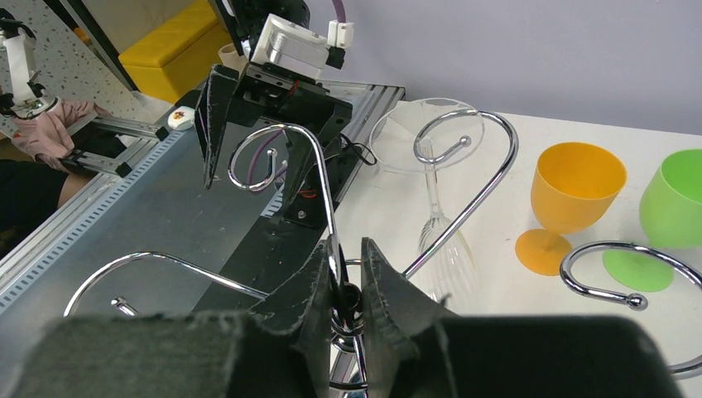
To close up the packing gap between the gripper and the green cup at x=671, y=199, which direction should the green cup at x=671, y=199 be pushed, as seen from the camera, right or left? Left.
If the green cup at x=671, y=199 were moved to the opposite side of the gripper, would it then be to the right of the gripper from the camera's view? No.
Sharing only one half of the picture, left or right, which half would mostly show the orange cup at x=581, y=173? Right.
